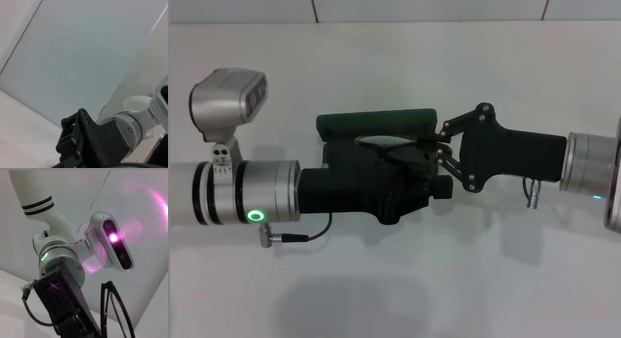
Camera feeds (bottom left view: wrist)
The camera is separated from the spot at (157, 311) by 0.709 m.
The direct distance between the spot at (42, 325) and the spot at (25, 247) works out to 0.275 m.
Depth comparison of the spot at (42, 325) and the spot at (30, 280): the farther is the spot at (30, 280).
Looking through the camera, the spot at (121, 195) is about 0.663 m away.
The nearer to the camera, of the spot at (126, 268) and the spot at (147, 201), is the spot at (126, 268).
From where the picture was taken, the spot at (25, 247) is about 0.676 m away.
